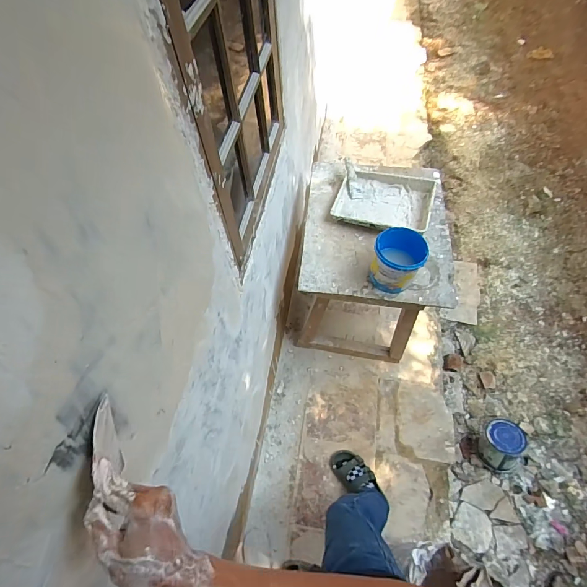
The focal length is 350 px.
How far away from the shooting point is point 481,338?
184.8 cm

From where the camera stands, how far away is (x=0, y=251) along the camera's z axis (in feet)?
0.859

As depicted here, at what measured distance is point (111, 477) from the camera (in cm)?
36.4

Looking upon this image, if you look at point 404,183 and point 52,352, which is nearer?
point 52,352

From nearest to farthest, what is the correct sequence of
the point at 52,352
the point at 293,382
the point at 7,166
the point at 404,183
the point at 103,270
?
the point at 7,166 → the point at 52,352 → the point at 103,270 → the point at 404,183 → the point at 293,382

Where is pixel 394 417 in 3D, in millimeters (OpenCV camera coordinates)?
(429, 524, 1500)

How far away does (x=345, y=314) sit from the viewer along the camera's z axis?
1.767 meters

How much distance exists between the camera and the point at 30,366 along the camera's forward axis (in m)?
0.298

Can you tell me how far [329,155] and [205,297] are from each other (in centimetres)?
202.7

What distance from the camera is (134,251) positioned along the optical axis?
429 millimetres

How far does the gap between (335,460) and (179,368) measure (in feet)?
3.341

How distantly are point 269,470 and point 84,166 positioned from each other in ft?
4.425

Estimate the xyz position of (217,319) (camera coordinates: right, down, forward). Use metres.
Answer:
(-0.165, 0.057, 0.767)

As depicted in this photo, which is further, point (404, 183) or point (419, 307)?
point (404, 183)

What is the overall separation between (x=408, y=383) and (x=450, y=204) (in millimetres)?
1391

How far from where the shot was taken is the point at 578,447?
1.591 metres

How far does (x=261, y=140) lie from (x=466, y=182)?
6.510 feet

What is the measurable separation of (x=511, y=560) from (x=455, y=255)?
148.9 centimetres

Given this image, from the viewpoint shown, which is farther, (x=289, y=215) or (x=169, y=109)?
(x=289, y=215)

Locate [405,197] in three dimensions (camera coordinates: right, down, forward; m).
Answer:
(0.449, -0.387, 1.422)

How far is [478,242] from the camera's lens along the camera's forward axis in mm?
2184

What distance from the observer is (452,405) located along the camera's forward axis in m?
1.655

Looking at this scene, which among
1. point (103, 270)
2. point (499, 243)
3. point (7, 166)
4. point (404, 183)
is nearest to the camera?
point (7, 166)
